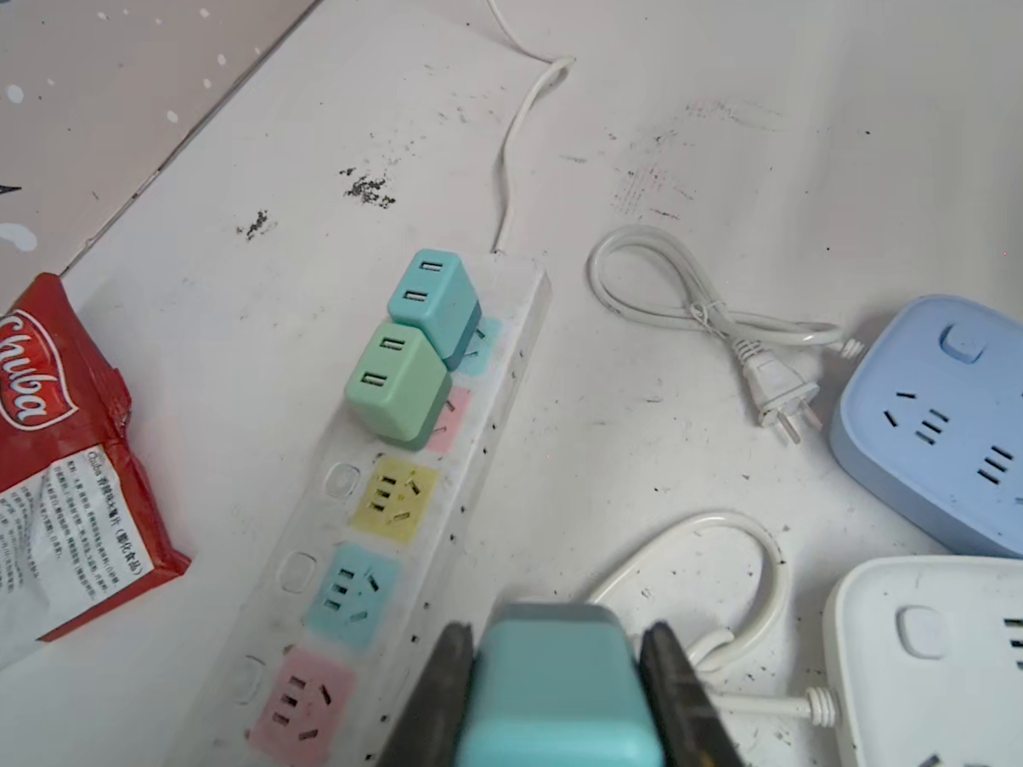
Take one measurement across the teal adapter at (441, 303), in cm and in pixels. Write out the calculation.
Real span ≈ 4.9 cm
Endpoints: (401, 280), (479, 325)
Span in the image = √((479 − 401)² + (325 − 280)²) = 90 px
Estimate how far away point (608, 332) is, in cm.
33.7
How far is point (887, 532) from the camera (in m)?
0.255
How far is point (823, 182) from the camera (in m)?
0.367
